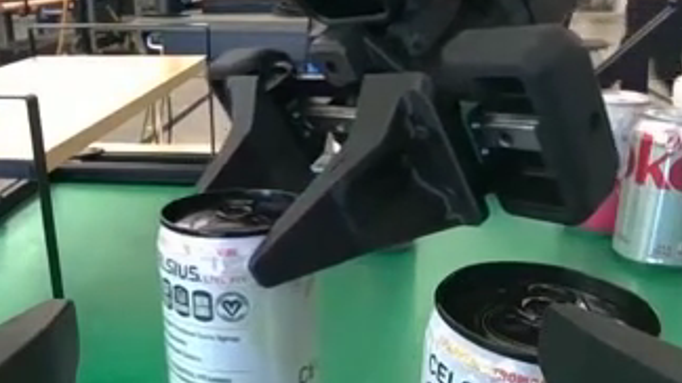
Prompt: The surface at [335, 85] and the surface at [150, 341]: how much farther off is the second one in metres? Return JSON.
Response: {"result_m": 0.16}

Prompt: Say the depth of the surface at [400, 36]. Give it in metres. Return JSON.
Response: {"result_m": 0.25}

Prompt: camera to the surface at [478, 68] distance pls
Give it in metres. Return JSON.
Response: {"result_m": 0.20}

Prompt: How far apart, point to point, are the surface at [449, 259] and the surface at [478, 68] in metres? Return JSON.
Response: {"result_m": 0.39}

